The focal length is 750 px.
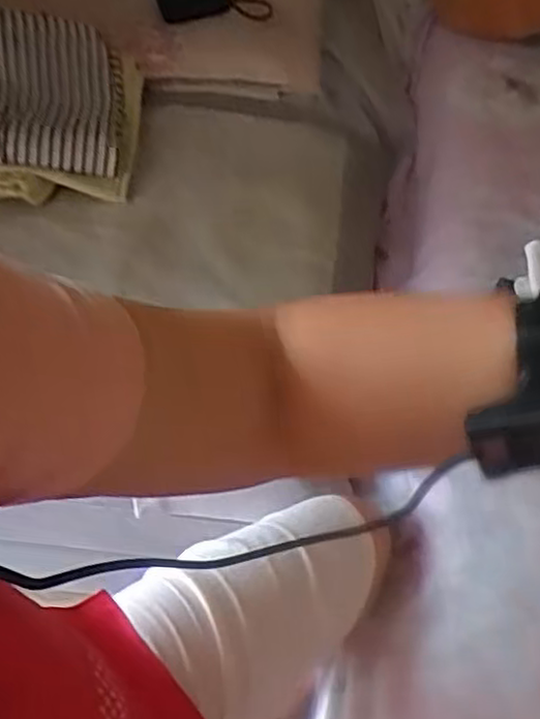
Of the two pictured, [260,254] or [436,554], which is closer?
[436,554]

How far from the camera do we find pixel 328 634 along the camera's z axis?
2.144 feet

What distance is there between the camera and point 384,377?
1.233ft

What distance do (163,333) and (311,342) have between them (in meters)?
0.073

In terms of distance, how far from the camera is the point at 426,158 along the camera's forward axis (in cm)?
127.9

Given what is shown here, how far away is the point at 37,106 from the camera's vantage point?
1153 millimetres

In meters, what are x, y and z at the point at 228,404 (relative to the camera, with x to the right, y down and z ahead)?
(-0.021, 0.025, 0.396)

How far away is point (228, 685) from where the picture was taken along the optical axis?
24.40 inches

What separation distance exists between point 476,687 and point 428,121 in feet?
2.989

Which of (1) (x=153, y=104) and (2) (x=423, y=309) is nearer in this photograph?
(2) (x=423, y=309)

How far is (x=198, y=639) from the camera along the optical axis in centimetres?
61.6

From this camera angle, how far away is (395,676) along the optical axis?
0.695 metres

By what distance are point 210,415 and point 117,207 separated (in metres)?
0.732

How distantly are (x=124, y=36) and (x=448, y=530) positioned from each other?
0.945 meters

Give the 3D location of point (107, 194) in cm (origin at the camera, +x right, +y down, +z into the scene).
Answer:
(-21.5, -21.3, 108.2)

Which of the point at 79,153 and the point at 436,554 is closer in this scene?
the point at 436,554

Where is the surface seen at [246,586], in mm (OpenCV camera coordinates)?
(-21, 206, 657)

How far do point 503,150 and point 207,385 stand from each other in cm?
96.2

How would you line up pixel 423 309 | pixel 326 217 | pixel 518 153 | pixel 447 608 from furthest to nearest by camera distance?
pixel 518 153, pixel 326 217, pixel 447 608, pixel 423 309

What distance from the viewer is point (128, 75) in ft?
4.060

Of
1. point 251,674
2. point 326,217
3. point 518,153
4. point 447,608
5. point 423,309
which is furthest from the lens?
point 518,153

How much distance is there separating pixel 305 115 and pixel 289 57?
3.74 inches

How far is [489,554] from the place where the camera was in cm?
73.6
